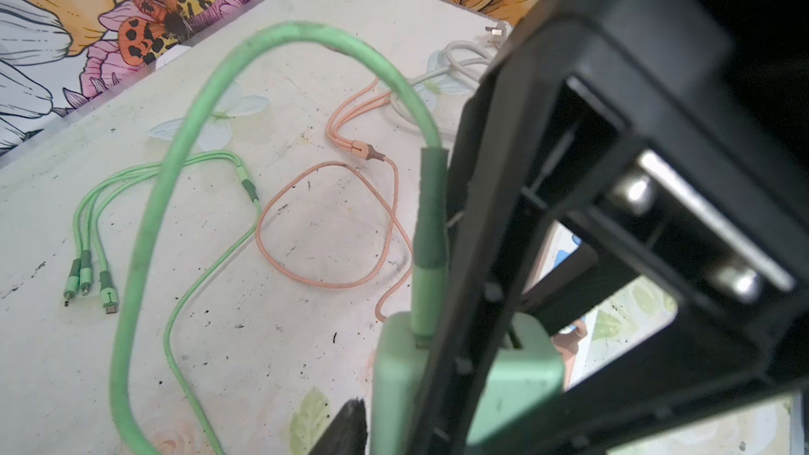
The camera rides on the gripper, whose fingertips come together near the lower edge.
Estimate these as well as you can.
My fingers vs the plug located at (393,395): how far apart, left to right, in cm?
left by 1.2
Where is the plug located at (393,395) vertically relative to where my hand is pointing, in the wrist camera image, in cm?
up by 2.6
